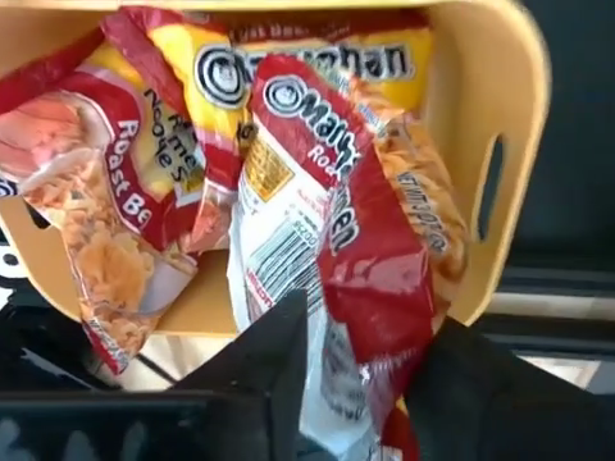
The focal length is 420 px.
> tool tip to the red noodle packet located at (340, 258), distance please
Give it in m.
0.036 m
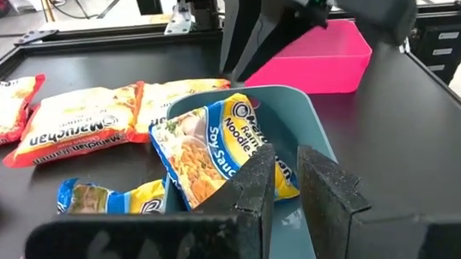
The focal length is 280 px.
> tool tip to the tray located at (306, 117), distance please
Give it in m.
0.178 m
